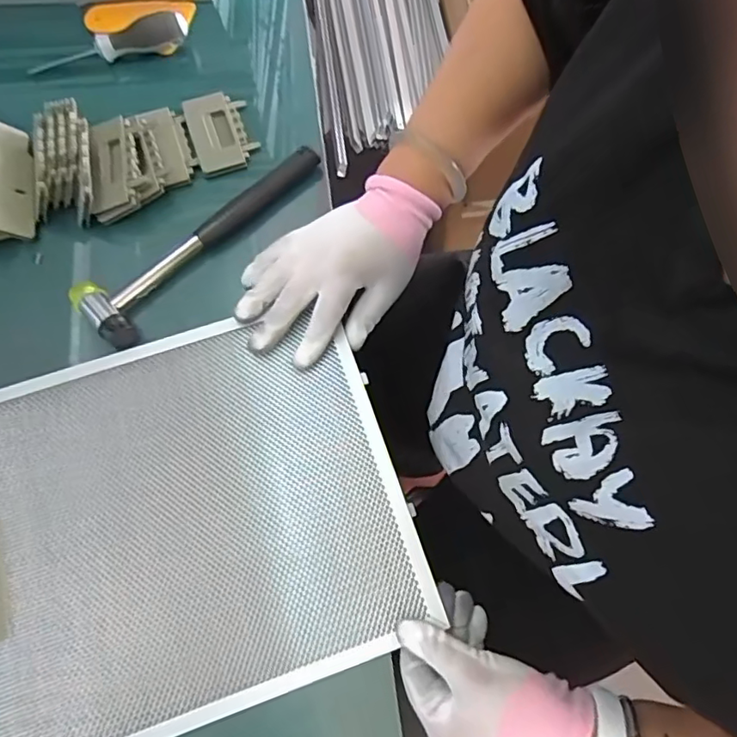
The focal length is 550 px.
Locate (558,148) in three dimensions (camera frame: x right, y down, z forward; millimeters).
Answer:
(95, -108, 269)

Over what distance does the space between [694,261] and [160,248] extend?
0.469 meters

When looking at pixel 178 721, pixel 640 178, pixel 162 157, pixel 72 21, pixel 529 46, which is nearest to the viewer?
pixel 640 178

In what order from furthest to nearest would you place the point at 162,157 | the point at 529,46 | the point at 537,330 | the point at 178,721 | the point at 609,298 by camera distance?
the point at 162,157 → the point at 529,46 → the point at 178,721 → the point at 537,330 → the point at 609,298

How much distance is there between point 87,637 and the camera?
1.265 ft

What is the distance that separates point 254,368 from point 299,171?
0.615ft

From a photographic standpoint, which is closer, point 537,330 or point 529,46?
point 537,330

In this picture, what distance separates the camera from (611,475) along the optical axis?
9.63 inches

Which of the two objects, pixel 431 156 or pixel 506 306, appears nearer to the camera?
pixel 506 306

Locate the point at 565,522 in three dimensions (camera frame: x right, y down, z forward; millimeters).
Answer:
(104, 80, 278)

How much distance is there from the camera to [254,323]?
0.460 m

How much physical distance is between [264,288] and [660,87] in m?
0.306

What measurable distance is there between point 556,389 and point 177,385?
0.996ft

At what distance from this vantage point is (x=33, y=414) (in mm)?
441

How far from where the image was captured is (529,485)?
0.289 m

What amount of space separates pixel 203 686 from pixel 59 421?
8.88 inches

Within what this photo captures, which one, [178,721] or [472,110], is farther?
[472,110]

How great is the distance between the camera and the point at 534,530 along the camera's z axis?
11.90 inches

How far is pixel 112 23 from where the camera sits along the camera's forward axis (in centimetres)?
58.3

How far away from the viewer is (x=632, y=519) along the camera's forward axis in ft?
0.779

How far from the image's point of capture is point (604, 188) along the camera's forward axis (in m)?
0.249

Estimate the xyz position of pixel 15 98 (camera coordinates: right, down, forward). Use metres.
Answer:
(-0.420, -0.323, 0.696)

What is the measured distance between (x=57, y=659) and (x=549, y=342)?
0.383 m
